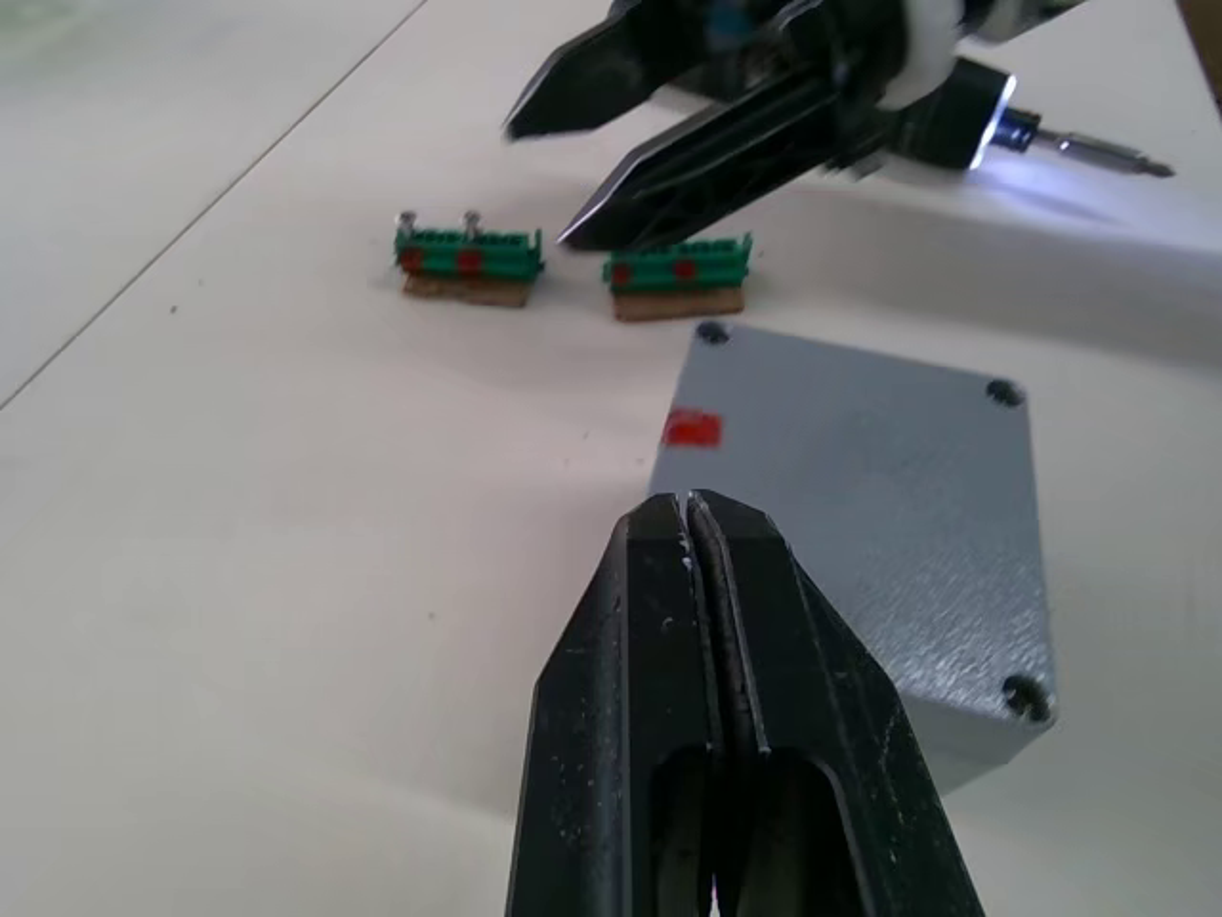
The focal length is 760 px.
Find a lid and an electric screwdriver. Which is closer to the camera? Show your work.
Lid: at (850, 501), depth ≈ 14.0 cm
Electric screwdriver: at (993, 130), depth ≈ 29.0 cm
Compare the depths: 14.0 < 29.0
Closer: lid
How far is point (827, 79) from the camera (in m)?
0.17
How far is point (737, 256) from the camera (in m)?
0.23
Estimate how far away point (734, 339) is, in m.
0.16
